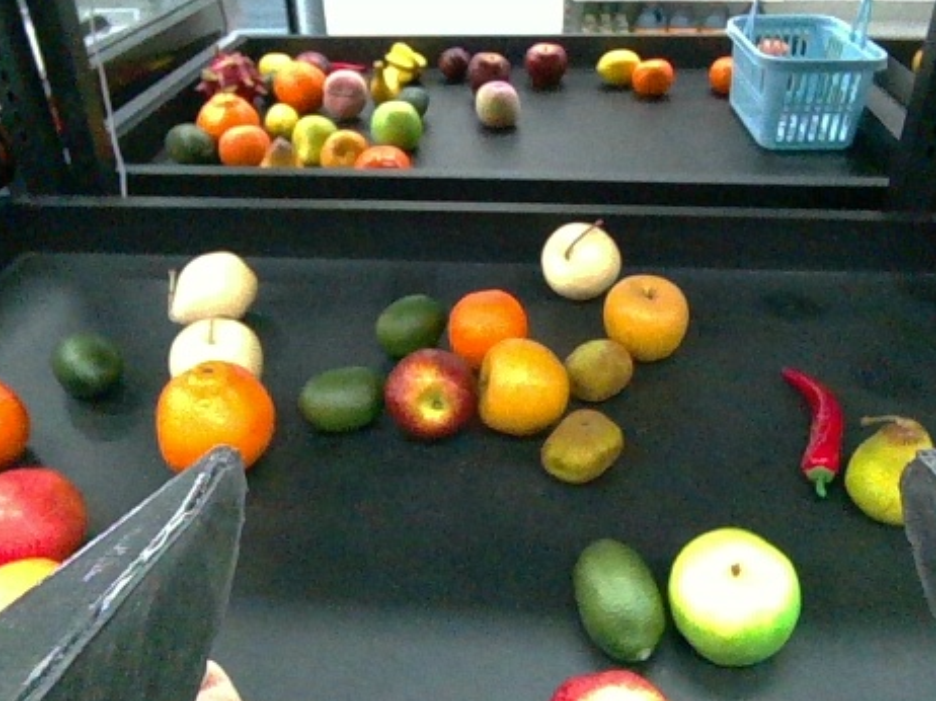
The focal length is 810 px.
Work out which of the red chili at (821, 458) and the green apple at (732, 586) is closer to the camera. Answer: green apple
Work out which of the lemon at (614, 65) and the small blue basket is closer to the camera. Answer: small blue basket
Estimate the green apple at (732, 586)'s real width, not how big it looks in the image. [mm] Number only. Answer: 82
